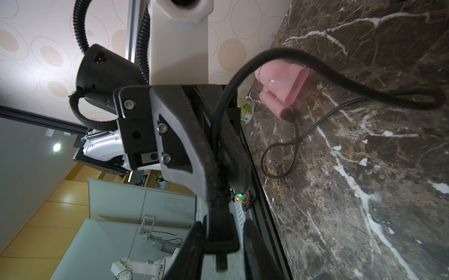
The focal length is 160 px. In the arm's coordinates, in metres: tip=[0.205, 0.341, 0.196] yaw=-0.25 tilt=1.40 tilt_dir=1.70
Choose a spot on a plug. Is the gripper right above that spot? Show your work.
Plug: at (219, 239)
Spot straight below the gripper: (399, 250)
Error right in the image: about 0.014 m (measured parallel to the ground, though from here the point appears left of the landing spot)
Error up in the image: about -0.008 m (measured parallel to the ground, though from here the point appears above the landing spot)
Image right, in the arm's axes = (cos(yaw), sin(yaw)) = (cos(-0.25), sin(-0.25)) = (0.969, -0.247)
Image up, in the arm's axes = (-sin(yaw), cos(yaw)) = (0.247, 0.969)
Move = error right * image right + error up * image up = 0.014 * (0.969, -0.247) + (-0.008) * (0.247, 0.969) = (0.012, -0.011) m
Goal = tip + move = (0.205, 0.341) + (0.012, -0.011) = (0.217, 0.330) m
Length of the move = sqrt(0.012^2 + (-0.011)^2) = 0.016 m
Lined up (within 0.02 m)? 0.016 < 0.02, so yes
